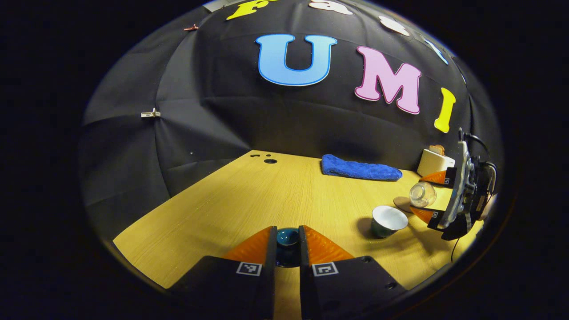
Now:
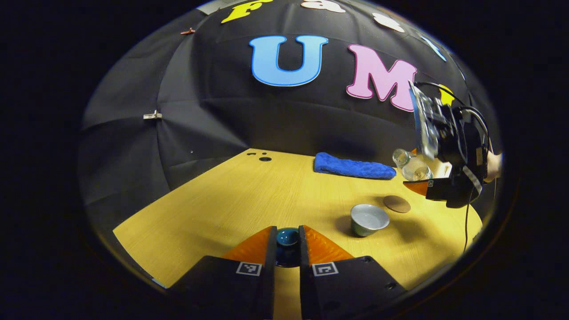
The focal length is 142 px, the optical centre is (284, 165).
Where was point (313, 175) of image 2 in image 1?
[322, 178]
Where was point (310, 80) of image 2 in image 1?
[319, 80]
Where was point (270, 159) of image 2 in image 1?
[275, 161]
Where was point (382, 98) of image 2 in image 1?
[389, 100]
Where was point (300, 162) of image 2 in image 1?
[306, 164]
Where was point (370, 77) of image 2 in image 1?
[378, 79]
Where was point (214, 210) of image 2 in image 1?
[225, 218]
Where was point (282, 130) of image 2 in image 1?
[287, 130]
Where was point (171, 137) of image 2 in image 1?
[170, 136]
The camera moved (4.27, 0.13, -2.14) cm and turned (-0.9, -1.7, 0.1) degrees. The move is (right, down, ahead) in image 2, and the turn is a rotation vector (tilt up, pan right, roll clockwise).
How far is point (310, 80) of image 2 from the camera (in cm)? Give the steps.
In image 1: (319, 80)
Lens distortion: too large to triangulate
Estimated depth ≈ 46.1 cm
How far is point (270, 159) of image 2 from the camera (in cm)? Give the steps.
In image 1: (275, 161)
Lens distortion: small
With the camera's turn undone = (275, 161) rotated by (0.9, 1.7, -0.1) degrees = (279, 159)
Shift in x = 279 - 270 = 9 px, too small to triangulate
Estimated depth ≈ 60.6 cm
